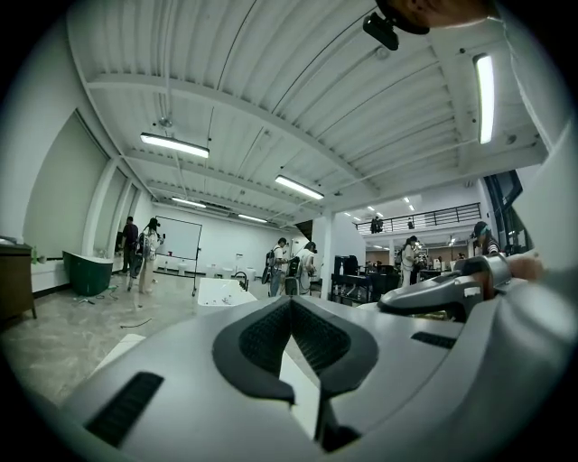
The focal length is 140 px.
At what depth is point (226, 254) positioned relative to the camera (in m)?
5.432

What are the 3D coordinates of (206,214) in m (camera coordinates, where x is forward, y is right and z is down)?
(5.203, -3.502, -0.671)

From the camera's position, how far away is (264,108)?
5.100 feet

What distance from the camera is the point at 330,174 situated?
9.927 feet

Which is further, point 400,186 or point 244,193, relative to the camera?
point 244,193

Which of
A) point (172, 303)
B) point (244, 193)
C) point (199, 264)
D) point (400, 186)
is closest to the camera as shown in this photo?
point (172, 303)

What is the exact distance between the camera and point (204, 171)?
9.947ft

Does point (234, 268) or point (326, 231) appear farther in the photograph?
point (234, 268)

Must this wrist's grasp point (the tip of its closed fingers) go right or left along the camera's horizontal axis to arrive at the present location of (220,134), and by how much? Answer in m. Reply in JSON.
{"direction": "left", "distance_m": 1.250}

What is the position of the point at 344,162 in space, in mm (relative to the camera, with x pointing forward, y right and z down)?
(2458, 1091, -1348)

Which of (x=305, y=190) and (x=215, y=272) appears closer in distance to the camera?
(x=305, y=190)

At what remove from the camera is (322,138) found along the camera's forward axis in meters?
2.030

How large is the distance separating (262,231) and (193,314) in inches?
171.79

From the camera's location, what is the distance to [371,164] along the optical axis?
2462 mm

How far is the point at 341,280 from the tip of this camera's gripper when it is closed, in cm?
390.3

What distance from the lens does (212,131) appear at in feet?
6.289

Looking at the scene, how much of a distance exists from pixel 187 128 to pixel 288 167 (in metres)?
2.189

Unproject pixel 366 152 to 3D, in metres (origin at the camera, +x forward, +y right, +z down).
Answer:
(2.156, 1.428, -1.467)

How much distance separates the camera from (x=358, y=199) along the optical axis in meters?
3.703

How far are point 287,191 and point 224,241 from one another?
3427mm

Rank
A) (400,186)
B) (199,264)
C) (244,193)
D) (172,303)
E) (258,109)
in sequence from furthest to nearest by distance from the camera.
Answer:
(199,264)
(244,193)
(400,186)
(172,303)
(258,109)

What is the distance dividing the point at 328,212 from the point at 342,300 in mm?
2942

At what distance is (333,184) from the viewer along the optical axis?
3423 mm

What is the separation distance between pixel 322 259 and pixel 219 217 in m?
4.507

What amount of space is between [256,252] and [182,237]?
10.369 feet

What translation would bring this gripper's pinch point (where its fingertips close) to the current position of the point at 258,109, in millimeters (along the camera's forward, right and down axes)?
(1395, -438, -1731)

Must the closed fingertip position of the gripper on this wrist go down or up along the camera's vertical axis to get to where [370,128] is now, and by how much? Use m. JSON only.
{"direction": "up", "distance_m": 1.634}
